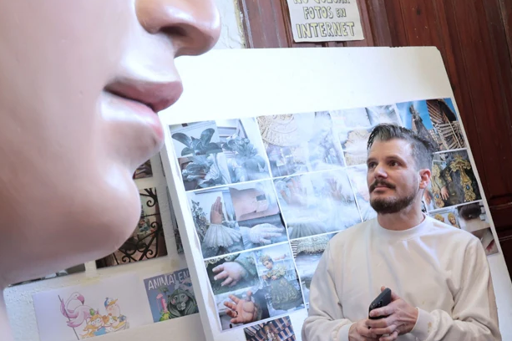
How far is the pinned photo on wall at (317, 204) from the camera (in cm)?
234.0
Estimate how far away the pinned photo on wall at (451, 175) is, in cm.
264.1
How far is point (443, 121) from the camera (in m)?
2.748
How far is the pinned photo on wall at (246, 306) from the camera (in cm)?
210.0
